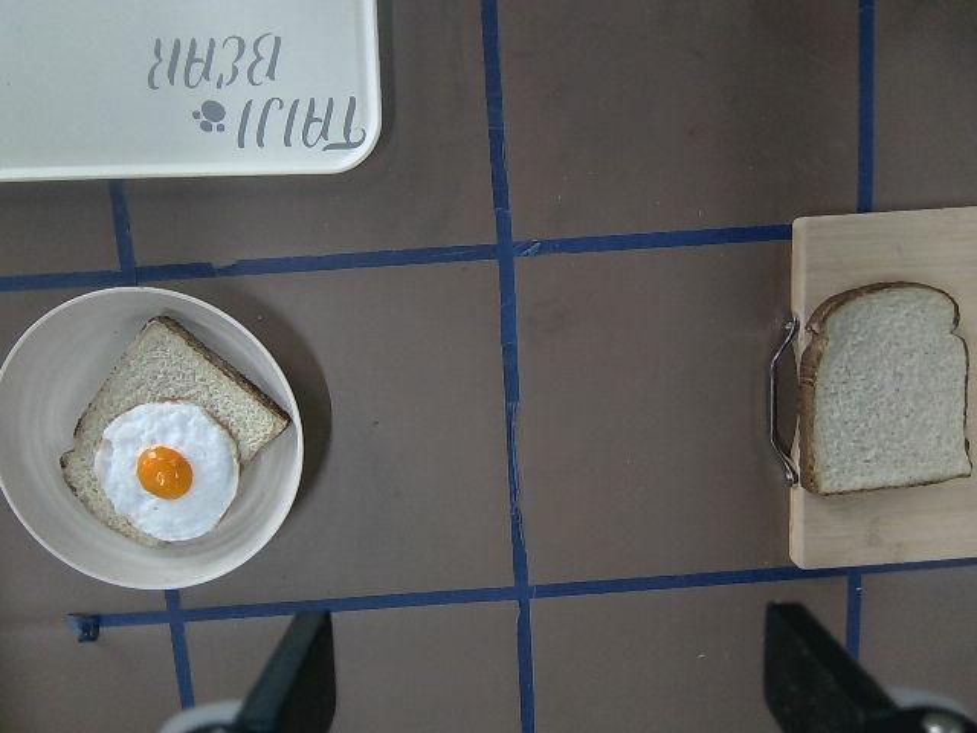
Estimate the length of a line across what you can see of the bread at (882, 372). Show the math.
True size ≈ 13.2 cm
Endpoints: (879, 284), (887, 486)
Apparent size = √((887 − 879)² + (486 − 284)²) = 202 px
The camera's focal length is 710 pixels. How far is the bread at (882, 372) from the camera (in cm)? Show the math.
Depth = focal length × true size / apparent size = 710 × 13.2 / 202 = 46.4 cm
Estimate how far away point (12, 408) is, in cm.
45.1
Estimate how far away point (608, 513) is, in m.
0.49
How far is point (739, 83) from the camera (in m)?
0.45
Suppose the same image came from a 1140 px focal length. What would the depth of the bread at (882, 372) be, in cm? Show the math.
Depth = focal length × true size / apparent size = 1140 × 13.2 / 202 = 74.5 cm
